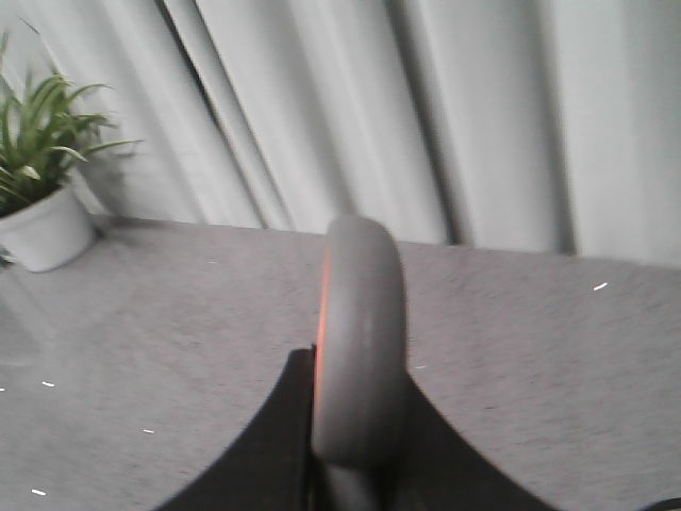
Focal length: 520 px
Figure out whether the spot at (46, 69) or the spot at (595, 73) is nearer the camera. Answer in JSON.
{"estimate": "spot at (595, 73)"}

Check whether the distance from the camera to the spot at (172, 360) is below 0.3 meters. Answer in JSON.
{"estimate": false}

In the actual world, the spot at (432, 116) is how far from the spot at (46, 69) (metres)? Round it. Answer in JSON.
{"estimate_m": 0.76}

Which one is farther, camera-wise: the spot at (95, 460) or the spot at (134, 352)? Answer in JSON.
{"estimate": "spot at (134, 352)"}

How far away from the viewer does the spot at (538, 348) sit (metres)? Round it. Answer in JSON.
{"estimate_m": 0.49}

